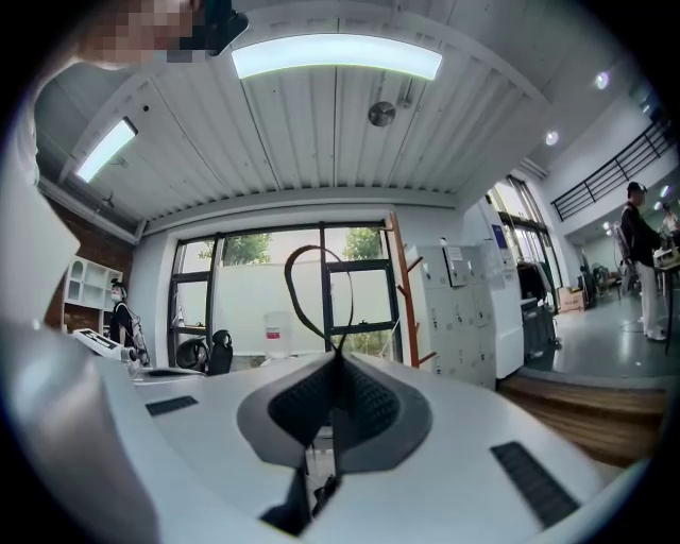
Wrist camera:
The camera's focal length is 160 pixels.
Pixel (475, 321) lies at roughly 135 cm from the camera.
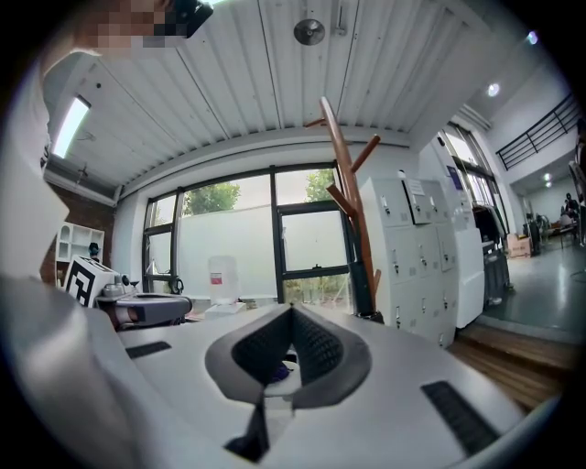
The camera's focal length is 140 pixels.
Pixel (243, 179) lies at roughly 192 cm from the camera.
